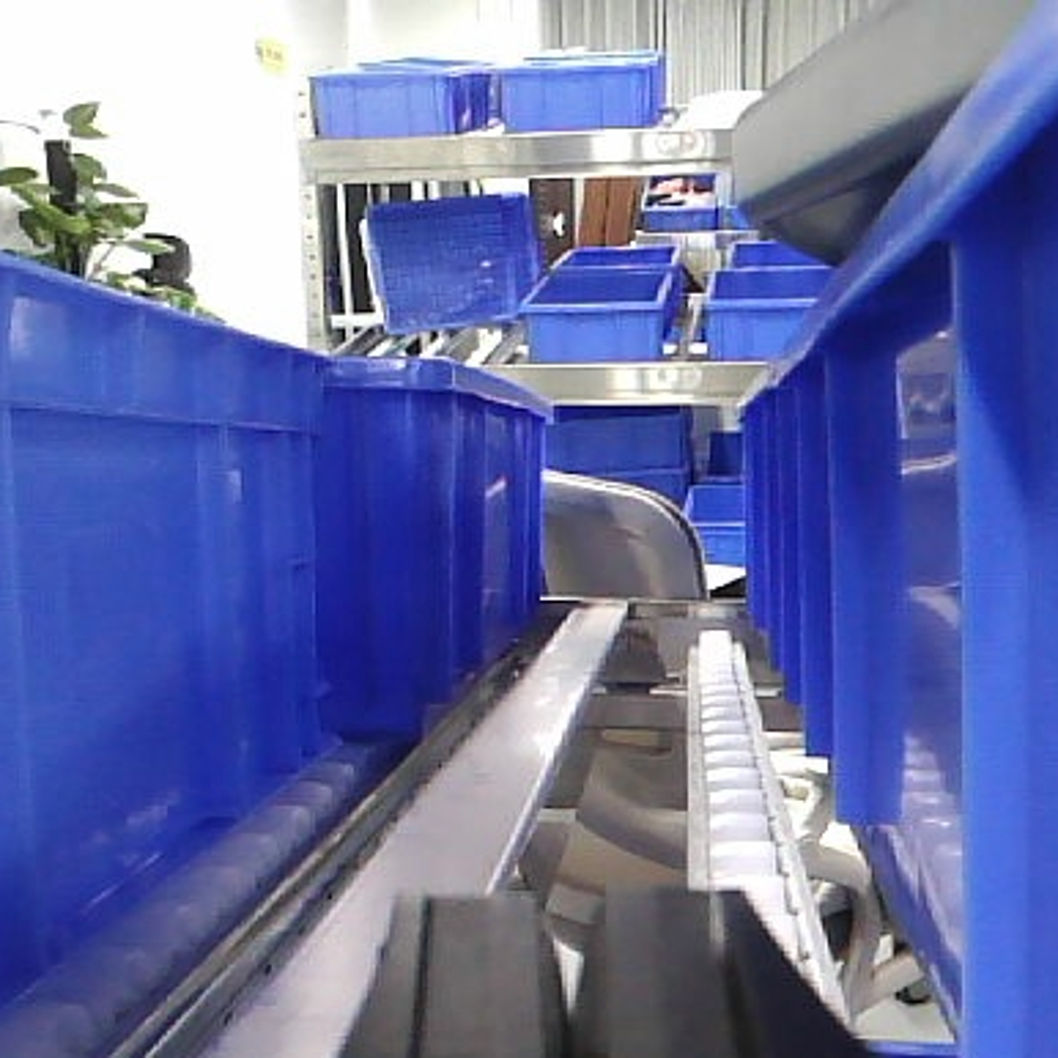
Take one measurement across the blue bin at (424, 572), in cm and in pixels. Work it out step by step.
Actual size ≈ 17.6 cm
Opposite edges: (414, 734), (439, 362)
Size in pixels = √((439 − 414)² + (734 − 362)²) = 373 px
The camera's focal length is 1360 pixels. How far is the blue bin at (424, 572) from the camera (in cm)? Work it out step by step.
Distance = focal length × actual size ÷ size in pixels = 1360 × 17.6 ÷ 373 = 64.2 cm
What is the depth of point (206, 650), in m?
0.430
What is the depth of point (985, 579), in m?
0.208
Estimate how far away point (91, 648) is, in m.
0.351
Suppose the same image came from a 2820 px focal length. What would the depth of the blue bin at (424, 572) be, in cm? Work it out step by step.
Distance = focal length × actual size ÷ size in pixels = 2820 × 17.6 ÷ 373 = 133.1 cm
